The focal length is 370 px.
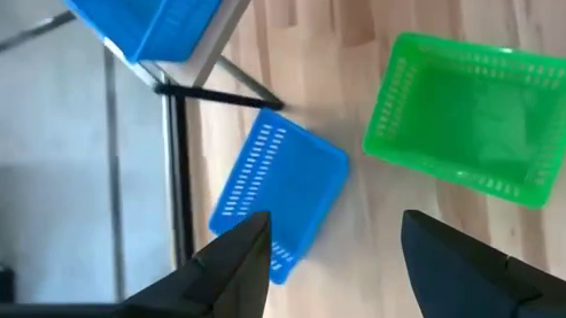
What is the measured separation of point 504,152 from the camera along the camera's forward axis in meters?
0.32

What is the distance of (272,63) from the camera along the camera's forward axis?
46.0cm

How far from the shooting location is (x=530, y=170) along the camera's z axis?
0.31m

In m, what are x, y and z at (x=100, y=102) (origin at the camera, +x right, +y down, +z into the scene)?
(-0.955, -0.296, 2.022)

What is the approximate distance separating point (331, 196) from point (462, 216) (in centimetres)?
12.6

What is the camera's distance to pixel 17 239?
7.740 feet

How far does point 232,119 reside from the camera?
0.49 meters

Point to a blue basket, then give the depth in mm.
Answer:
[278,188], 444 mm

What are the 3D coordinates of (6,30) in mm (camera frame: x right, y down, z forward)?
(-1806, -843, 2556)

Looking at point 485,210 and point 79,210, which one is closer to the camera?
point 485,210

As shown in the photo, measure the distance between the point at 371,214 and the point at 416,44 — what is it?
0.572ft

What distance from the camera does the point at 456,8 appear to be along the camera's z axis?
0.35m

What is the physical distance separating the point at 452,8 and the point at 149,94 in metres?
1.68

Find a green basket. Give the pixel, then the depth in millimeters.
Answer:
[479,115], 336 millimeters

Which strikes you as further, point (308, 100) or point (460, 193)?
point (308, 100)

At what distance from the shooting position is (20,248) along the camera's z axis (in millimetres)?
2346

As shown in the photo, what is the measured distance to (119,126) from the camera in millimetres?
1929

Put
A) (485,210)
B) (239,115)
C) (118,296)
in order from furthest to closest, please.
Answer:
(118,296) → (239,115) → (485,210)

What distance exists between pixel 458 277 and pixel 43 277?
2.64 meters
